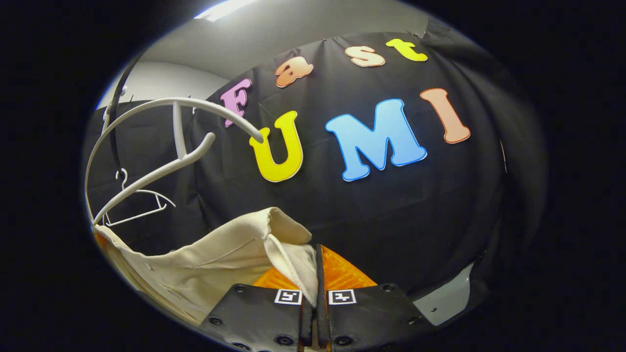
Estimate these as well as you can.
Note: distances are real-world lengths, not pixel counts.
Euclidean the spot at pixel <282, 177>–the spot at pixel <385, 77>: 0.691 m
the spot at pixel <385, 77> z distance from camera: 0.496 m
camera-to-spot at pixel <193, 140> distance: 0.878 m
